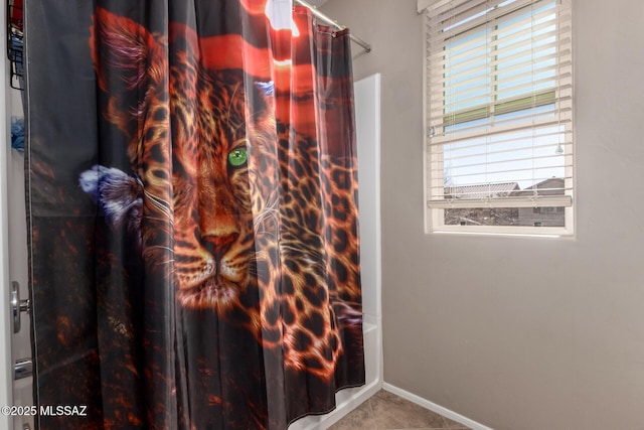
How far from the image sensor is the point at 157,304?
0.83 m

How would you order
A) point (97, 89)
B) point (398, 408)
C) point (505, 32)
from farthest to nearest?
point (398, 408) > point (505, 32) > point (97, 89)

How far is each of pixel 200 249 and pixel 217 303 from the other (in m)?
0.20

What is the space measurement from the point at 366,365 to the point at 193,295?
1.07 metres

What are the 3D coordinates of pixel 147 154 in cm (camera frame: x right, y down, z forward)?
(-48, -17, 85)

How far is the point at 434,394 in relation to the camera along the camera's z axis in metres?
1.53

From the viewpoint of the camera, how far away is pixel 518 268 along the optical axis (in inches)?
50.0

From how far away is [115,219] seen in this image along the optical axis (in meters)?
0.85

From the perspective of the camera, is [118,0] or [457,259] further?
[457,259]

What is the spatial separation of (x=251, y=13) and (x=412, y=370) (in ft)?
5.83

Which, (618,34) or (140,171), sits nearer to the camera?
(140,171)

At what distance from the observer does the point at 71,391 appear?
806 millimetres

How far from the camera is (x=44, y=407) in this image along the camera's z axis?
753 millimetres

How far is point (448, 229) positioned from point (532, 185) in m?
0.40

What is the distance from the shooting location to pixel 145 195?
849 millimetres

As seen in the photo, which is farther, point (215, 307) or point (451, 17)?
point (451, 17)

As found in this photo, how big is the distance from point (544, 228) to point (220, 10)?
1.48m

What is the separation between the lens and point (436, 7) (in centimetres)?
147

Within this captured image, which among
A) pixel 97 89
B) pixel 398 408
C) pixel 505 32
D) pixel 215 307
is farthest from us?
pixel 398 408

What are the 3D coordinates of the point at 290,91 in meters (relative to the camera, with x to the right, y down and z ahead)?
(-0.13, -0.50, 1.25)

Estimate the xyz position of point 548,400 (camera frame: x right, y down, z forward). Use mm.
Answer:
(897, 732, 1211)

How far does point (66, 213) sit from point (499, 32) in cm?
170

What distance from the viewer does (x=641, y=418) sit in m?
1.03
